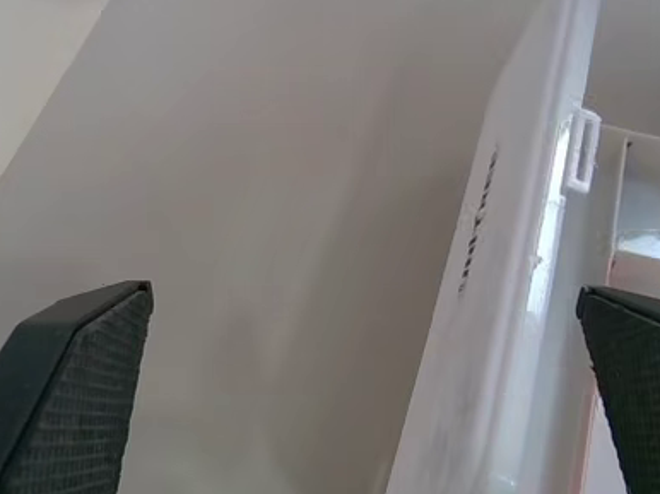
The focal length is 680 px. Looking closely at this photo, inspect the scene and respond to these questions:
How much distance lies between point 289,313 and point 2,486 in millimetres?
197

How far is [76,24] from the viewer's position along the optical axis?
33.2 centimetres

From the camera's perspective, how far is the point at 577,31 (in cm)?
18.8

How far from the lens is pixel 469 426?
137mm

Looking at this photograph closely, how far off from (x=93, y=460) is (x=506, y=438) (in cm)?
8.2

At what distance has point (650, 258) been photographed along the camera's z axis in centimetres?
25.8

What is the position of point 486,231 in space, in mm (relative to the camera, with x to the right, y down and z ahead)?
(43, -4, 187)

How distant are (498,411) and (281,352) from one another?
0.124 metres

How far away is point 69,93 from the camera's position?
315 mm

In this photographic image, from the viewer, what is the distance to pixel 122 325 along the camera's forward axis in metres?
0.089

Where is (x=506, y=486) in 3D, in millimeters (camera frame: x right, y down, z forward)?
(33, 45, 126)

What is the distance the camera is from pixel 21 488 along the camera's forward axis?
5.9cm

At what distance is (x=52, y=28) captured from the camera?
331 millimetres

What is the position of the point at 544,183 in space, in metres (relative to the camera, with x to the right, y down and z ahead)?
(0.051, -0.015, 0.161)

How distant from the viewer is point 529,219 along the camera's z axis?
15.6 centimetres
